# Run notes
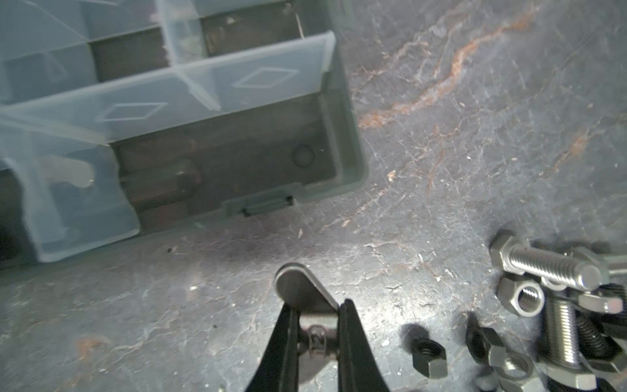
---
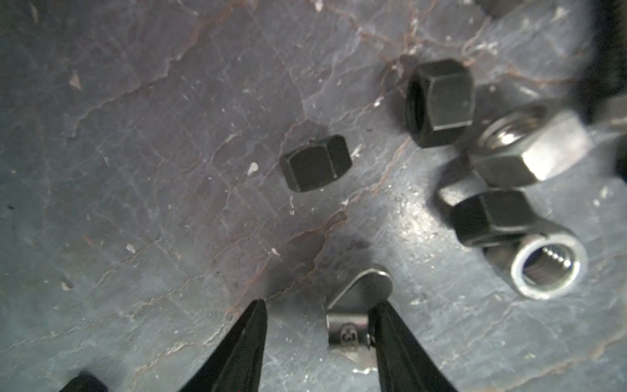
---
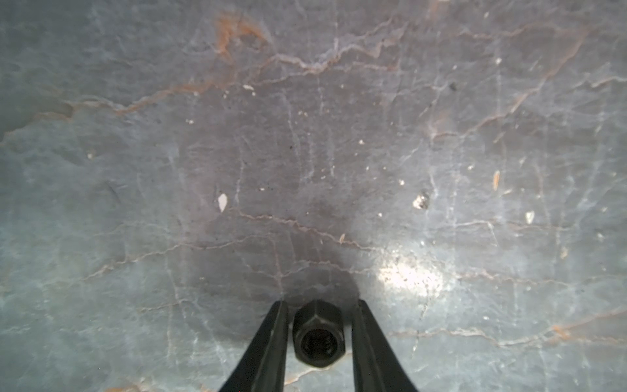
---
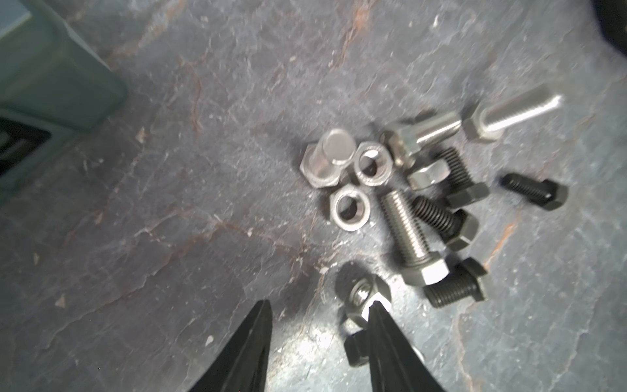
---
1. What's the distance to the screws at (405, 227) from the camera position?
around 124 mm
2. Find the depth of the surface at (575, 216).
around 159 mm
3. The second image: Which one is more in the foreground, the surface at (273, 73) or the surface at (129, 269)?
the surface at (273, 73)
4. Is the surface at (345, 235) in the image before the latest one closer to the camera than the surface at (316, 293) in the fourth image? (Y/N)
Y
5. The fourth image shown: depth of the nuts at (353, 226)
around 122 mm
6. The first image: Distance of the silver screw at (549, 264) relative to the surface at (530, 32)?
around 165 mm
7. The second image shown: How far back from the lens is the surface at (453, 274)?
around 90 mm
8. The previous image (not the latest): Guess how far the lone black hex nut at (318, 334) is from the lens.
around 90 mm
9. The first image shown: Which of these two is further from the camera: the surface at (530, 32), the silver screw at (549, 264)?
the surface at (530, 32)
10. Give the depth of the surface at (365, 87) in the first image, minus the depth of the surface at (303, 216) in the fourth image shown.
29 mm
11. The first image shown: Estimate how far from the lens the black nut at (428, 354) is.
around 144 mm
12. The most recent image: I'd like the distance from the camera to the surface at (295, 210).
around 131 mm
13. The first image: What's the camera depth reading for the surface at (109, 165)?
around 137 mm
